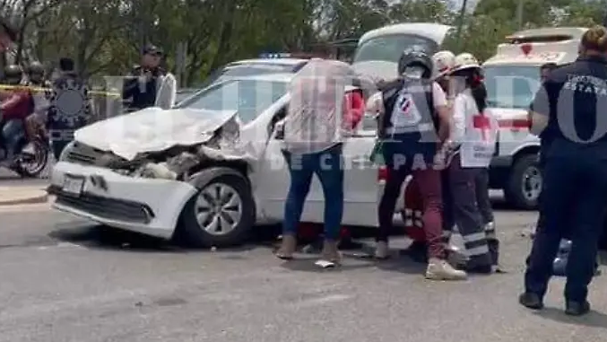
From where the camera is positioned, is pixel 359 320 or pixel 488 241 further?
pixel 488 241

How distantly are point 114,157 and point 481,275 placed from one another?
300cm

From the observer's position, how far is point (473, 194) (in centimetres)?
812

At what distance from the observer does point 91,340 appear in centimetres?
571

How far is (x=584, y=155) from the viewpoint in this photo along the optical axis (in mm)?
6427

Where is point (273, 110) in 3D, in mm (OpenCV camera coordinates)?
(-245, -499, 9080)

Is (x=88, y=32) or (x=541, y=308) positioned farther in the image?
(x=88, y=32)

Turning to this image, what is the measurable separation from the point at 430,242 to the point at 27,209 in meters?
4.96

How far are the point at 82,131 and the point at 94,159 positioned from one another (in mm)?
485

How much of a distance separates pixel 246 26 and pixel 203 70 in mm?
3557

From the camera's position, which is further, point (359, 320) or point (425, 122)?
point (425, 122)

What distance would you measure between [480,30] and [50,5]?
19752 millimetres

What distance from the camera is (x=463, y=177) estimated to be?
802 cm

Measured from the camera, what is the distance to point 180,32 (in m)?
34.0

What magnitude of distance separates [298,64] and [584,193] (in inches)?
214

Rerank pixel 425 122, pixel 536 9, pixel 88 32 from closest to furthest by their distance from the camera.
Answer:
pixel 425 122 → pixel 88 32 → pixel 536 9

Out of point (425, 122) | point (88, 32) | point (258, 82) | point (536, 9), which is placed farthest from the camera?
point (536, 9)

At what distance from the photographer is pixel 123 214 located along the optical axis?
853 centimetres

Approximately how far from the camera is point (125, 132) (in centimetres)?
903

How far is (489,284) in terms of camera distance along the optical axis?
782 centimetres

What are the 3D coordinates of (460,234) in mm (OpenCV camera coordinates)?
(1181, 479, 8228)

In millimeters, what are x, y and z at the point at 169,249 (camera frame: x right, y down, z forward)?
(-1056, 619, 8692)

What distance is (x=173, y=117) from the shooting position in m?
9.32
